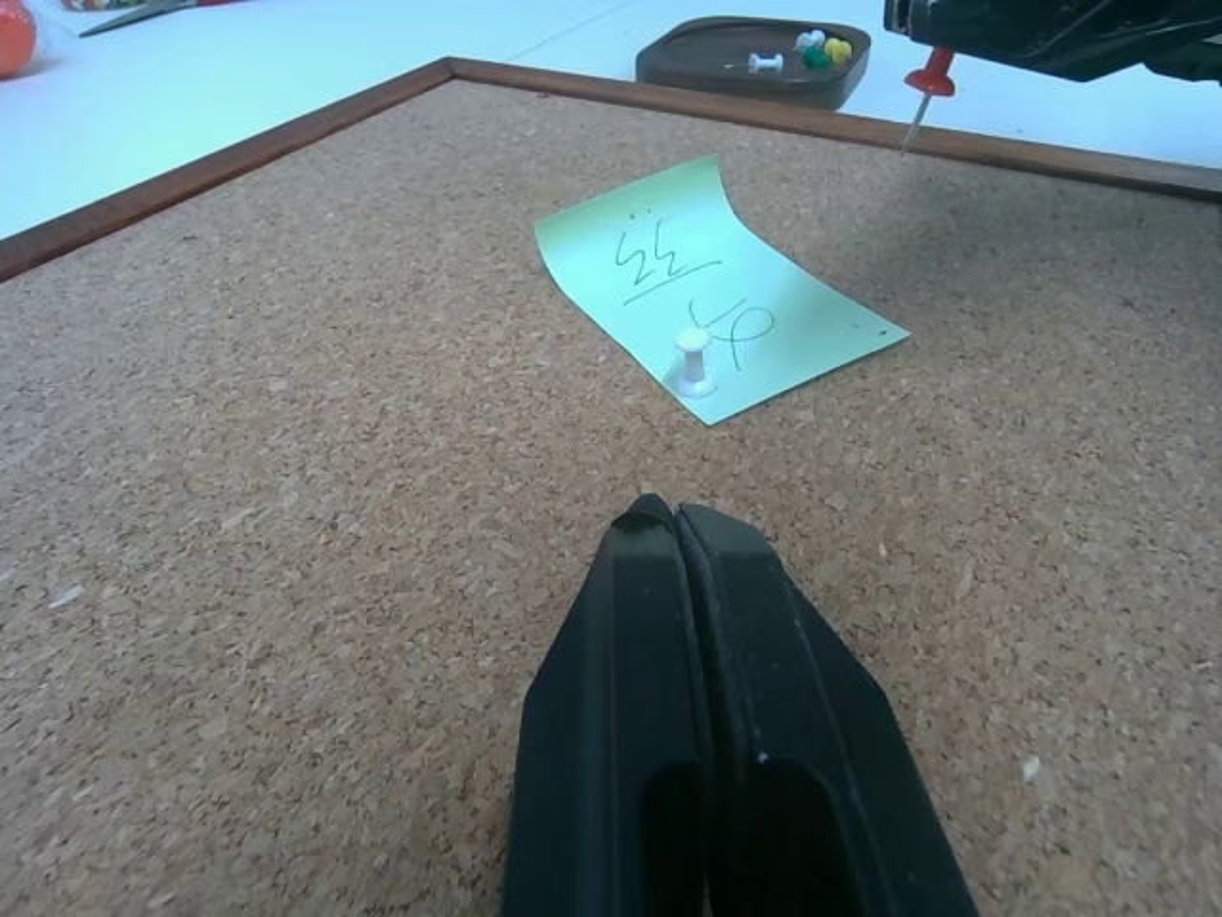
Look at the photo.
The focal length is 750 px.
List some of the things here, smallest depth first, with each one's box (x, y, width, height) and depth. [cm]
1. cork board: [0, 82, 1222, 833], 13.1 cm
2. white push pin: [676, 329, 40, 68], 14.5 cm
3. green sticky note: [535, 157, 372, 267], 18.3 cm
4. yellow push pin: [825, 38, 28, 27], 29.6 cm
5. black tray: [636, 17, 235, 94], 30.8 cm

